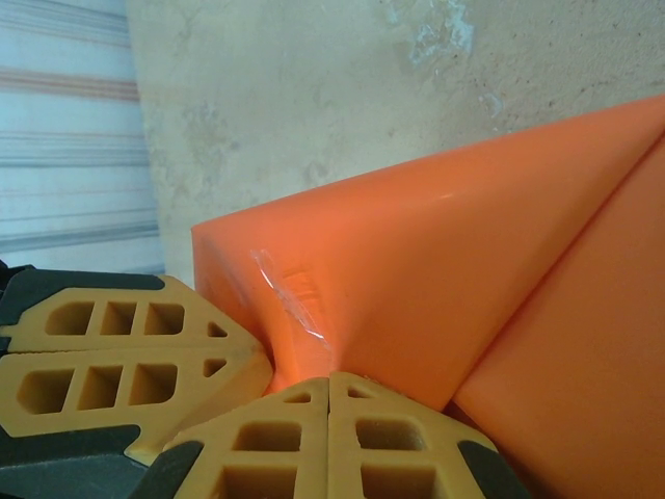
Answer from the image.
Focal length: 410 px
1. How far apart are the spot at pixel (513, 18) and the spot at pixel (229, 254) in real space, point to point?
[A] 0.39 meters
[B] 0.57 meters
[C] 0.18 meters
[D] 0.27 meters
[C] 0.18 meters
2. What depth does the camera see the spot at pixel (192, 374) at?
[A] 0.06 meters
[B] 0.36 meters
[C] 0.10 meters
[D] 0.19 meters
[C] 0.10 meters
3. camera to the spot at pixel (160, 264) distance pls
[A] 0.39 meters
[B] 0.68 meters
[B] 0.68 meters
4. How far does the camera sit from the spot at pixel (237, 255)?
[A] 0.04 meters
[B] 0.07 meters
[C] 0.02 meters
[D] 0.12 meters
[D] 0.12 meters
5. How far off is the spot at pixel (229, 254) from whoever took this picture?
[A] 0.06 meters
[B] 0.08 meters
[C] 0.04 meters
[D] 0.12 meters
[D] 0.12 meters
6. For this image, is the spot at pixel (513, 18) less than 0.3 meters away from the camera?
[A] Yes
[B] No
[A] Yes
